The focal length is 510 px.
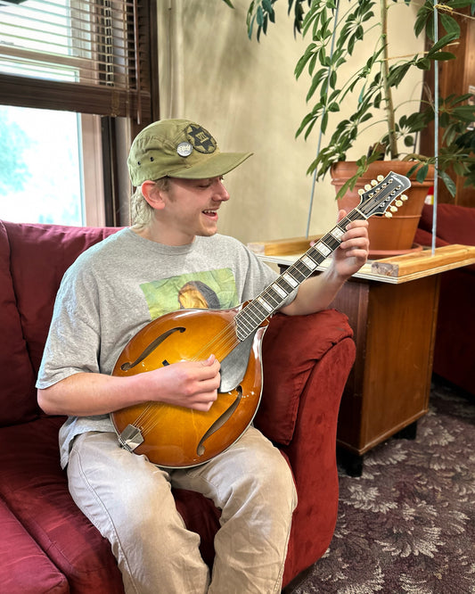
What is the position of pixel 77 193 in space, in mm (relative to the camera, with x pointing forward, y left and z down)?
(1918, 598, -387)

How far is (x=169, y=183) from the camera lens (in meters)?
1.19

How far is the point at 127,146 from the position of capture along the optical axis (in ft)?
6.15

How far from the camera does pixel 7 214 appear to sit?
5.87 feet

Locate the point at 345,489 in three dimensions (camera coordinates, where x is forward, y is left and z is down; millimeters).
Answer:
(1726, -362, 644)

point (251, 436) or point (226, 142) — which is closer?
point (251, 436)

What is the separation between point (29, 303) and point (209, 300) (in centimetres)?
50

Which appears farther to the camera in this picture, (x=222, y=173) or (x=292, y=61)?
(x=292, y=61)

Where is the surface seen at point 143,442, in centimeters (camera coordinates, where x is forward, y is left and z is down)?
(106, 19, 30)

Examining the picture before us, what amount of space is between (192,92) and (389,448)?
61.7 inches

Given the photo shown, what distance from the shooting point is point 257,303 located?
1.18 m

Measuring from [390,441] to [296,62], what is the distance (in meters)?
1.67

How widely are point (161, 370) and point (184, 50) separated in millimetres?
1401

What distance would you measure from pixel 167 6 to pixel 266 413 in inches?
58.9

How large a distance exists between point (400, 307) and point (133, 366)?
106 centimetres

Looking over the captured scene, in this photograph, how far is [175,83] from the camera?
190 cm

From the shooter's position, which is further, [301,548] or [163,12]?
[163,12]

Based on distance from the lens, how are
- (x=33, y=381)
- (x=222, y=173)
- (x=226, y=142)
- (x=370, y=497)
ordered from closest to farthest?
(x=222, y=173) < (x=33, y=381) < (x=370, y=497) < (x=226, y=142)

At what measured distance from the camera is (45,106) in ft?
5.33

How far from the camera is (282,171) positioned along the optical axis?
239 cm

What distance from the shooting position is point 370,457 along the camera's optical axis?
1.92m

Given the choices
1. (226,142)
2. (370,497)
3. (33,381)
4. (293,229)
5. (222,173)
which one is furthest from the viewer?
(293,229)

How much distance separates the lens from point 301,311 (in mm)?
1354
